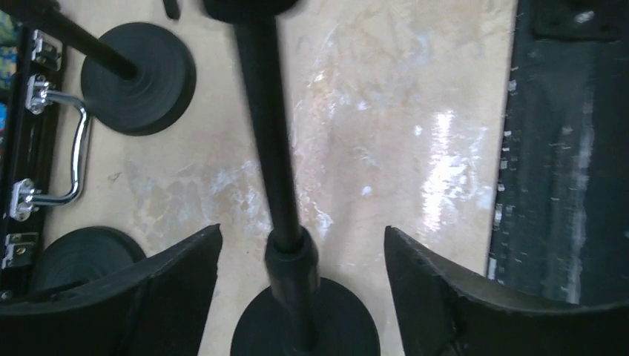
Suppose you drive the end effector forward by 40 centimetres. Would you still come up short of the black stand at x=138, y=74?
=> No
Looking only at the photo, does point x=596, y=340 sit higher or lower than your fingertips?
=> Point x=596, y=340 is lower in the photo.
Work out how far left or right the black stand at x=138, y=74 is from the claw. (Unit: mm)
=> It comes to 159 millimetres to the left.
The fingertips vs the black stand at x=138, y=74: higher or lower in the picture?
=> The fingertips are lower in the picture.
